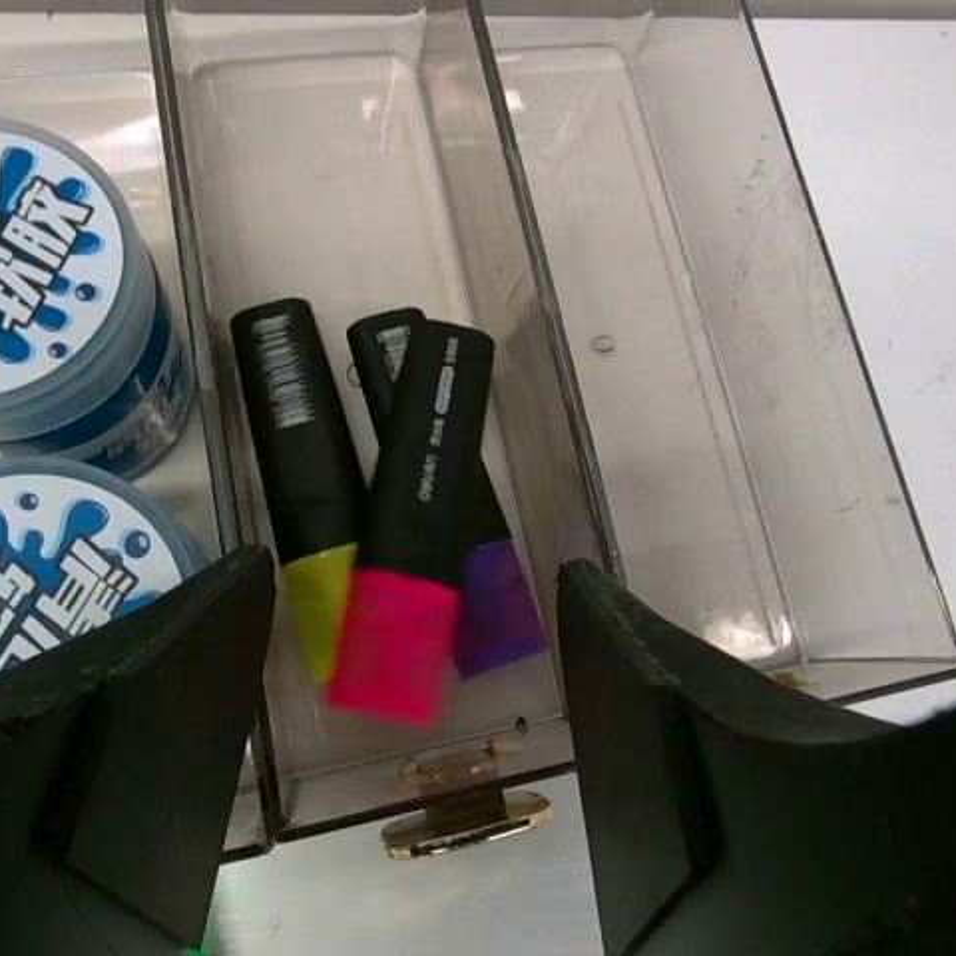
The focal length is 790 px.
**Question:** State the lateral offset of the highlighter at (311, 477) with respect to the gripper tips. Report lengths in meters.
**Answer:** Left 0.029 m.

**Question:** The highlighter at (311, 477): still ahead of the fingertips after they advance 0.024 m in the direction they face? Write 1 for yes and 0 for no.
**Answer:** 1

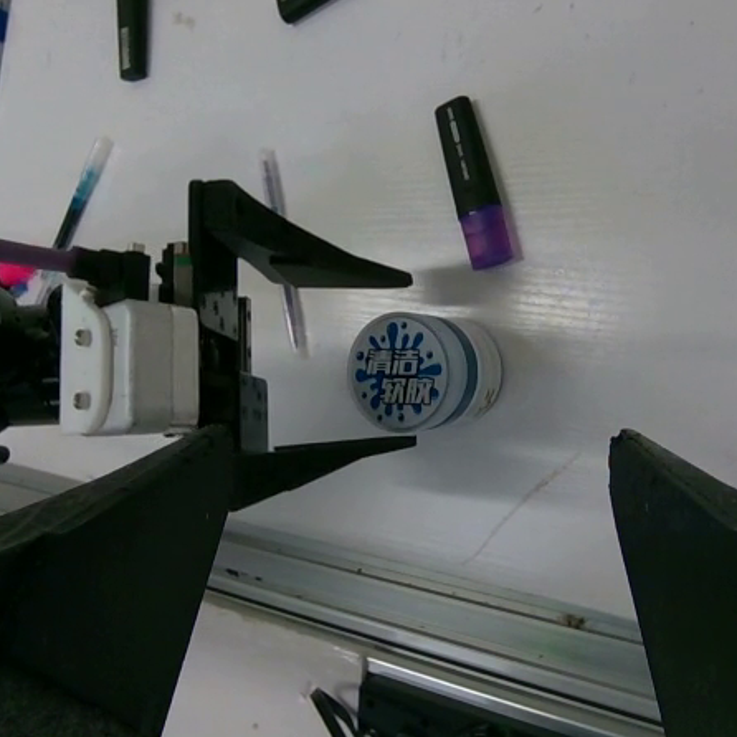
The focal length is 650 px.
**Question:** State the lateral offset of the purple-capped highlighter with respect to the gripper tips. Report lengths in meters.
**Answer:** Right 0.027 m.

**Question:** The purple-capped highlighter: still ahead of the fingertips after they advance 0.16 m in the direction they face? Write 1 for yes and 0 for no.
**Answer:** 1

